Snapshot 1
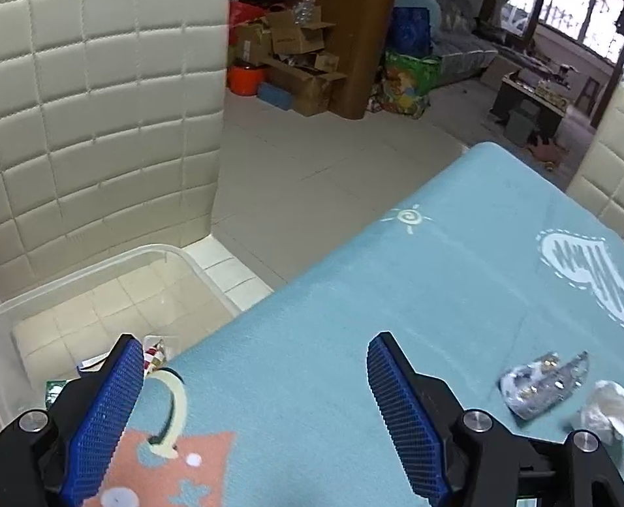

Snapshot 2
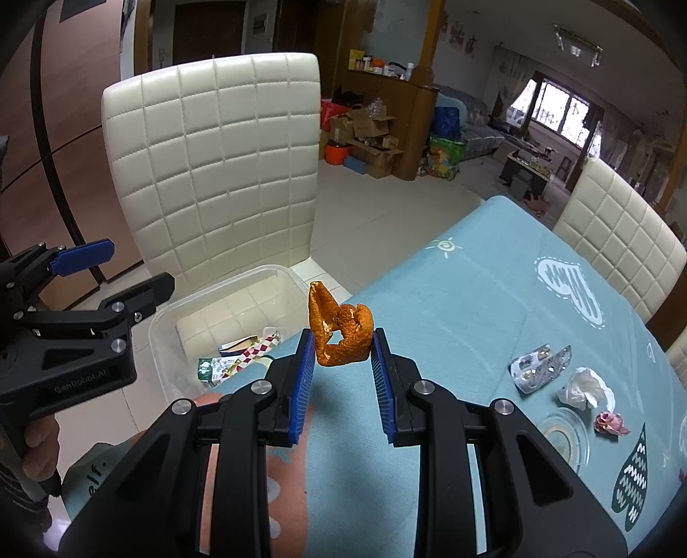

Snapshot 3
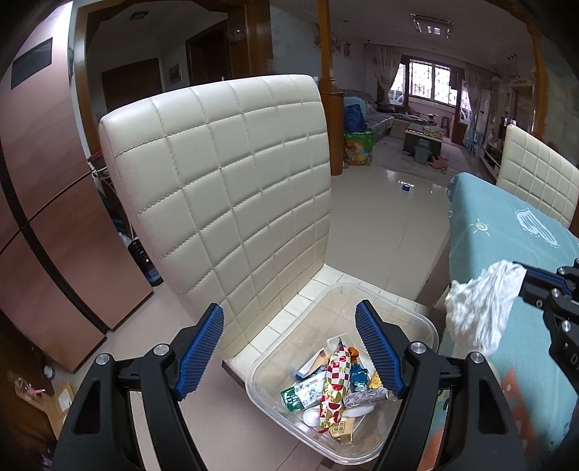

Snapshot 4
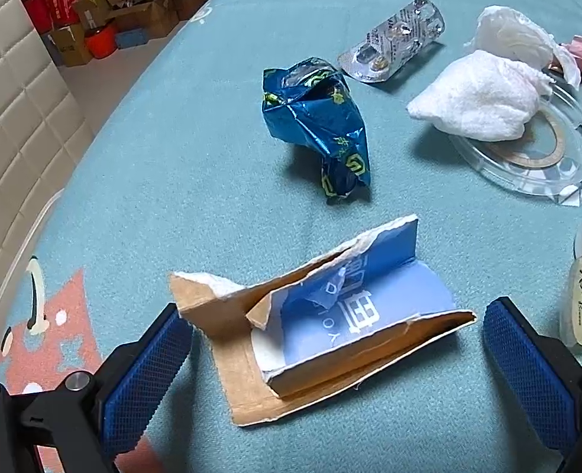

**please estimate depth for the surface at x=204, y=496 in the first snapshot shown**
15.9 cm

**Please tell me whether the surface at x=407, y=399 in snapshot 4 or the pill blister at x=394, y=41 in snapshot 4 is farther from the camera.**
the pill blister at x=394, y=41 in snapshot 4

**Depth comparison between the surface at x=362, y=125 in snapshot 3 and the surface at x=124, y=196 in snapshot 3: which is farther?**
the surface at x=362, y=125 in snapshot 3

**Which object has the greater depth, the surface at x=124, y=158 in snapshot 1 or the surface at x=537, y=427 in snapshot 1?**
the surface at x=124, y=158 in snapshot 1

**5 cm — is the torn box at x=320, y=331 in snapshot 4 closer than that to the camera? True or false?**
false

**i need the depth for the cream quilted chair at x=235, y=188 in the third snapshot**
30.3 cm

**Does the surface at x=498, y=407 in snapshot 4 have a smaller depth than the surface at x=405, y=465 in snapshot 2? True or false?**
true

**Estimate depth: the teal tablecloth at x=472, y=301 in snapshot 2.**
25.4 cm

